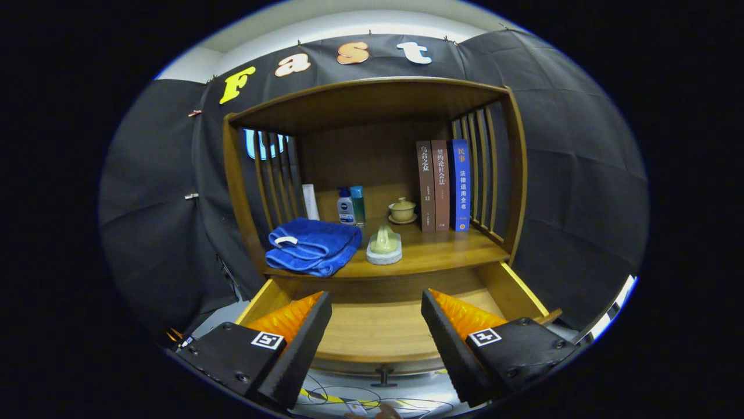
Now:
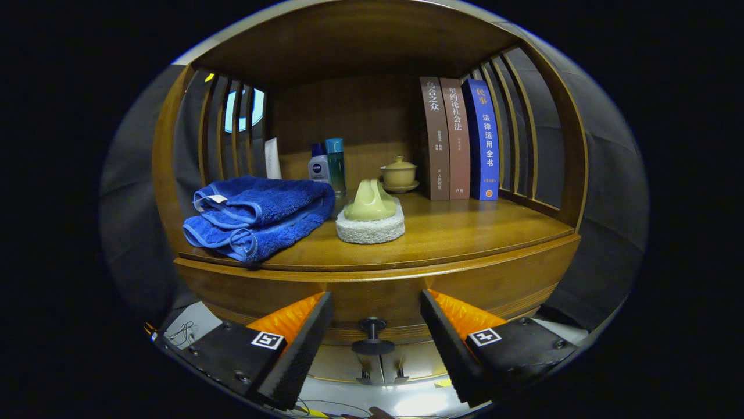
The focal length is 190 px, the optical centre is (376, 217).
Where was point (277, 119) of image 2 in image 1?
[307, 160]
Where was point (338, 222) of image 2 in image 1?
[367, 253]
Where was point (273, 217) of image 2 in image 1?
[334, 253]
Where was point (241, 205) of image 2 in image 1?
[312, 245]
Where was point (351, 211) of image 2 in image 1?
[374, 248]
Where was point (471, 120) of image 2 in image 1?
[452, 175]
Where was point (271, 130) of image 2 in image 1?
[303, 169]
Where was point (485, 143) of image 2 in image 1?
[460, 193]
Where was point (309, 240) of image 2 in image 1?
[352, 262]
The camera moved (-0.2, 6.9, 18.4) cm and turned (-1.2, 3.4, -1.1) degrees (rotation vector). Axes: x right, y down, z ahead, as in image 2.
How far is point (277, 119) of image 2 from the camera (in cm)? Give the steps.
In image 1: (307, 160)
Lens distortion: too large to triangulate
Estimated depth ≈ 39.9 cm
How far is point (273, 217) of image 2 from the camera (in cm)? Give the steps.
In image 1: (334, 253)
Lens distortion: too large to triangulate
Estimated depth ≈ 17.2 cm
